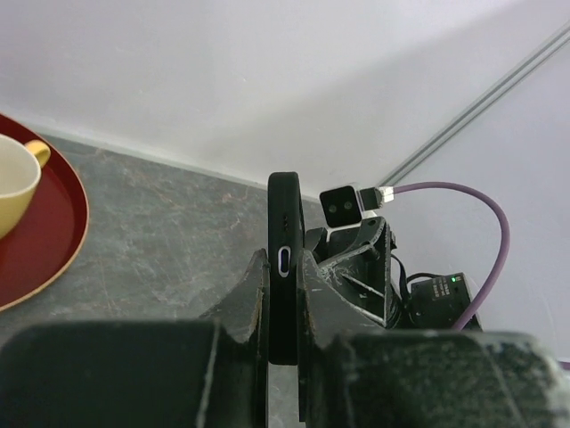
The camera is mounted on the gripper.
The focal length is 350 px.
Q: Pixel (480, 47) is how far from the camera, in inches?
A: 29.5 inches
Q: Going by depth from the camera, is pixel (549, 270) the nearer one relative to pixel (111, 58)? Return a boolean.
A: False
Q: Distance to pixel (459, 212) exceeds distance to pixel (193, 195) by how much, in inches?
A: 10.3 inches
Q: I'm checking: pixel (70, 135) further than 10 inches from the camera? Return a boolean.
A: True
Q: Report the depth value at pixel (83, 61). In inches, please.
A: 18.9 inches
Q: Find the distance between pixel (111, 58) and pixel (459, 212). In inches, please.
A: 32.5 inches
